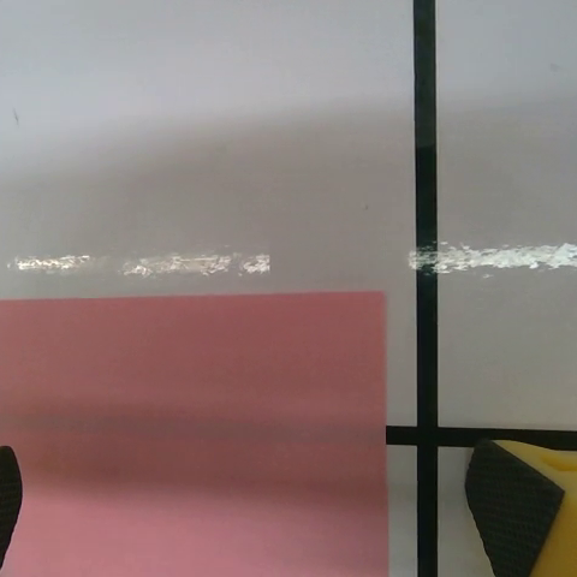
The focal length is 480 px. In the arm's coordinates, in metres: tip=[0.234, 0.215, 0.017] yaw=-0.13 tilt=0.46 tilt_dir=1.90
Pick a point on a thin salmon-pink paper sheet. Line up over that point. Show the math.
Thin salmon-pink paper sheet: at (194, 435)
Where the gripper would land: (251, 452)
Gap right in the picture ≈ -0.013 m
Gap up in the picture ≈ 0.003 m
Picture right, in the arm's axes = (cos(yaw), sin(yaw)) = (cos(-0.13), sin(-0.13)) = (0.992, -0.130)
Picture up, in the arm's axes = (-sin(yaw), cos(yaw)) = (0.130, 0.992)
Move = gap right × picture right + gap up × picture up = -0.013 × (0.992, -0.130) + 0.003 × (0.130, 0.992) = (-0.013, 0.005) m
New position = tip + move = (0.234, 0.215) + (-0.013, 0.005) = (0.221, 0.220) m
Length of the move = √((-0.013)² + 0.005²) = 0.014 m
Lined up already (within 0.02 m)? 0.014 < 0.02, so yes
